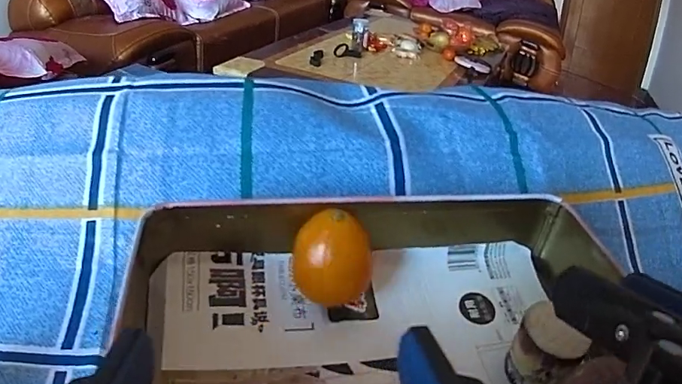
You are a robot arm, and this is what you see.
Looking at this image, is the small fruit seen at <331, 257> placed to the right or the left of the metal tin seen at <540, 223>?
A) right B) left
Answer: B
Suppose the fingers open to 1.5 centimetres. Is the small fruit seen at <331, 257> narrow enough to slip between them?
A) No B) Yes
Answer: A
